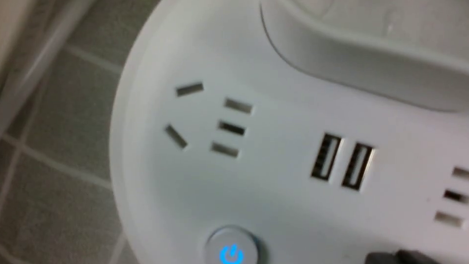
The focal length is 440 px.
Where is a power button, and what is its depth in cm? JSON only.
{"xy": [230, 247], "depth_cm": 12.5}
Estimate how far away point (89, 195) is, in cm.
16.0
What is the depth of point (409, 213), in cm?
12.0
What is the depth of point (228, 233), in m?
0.12
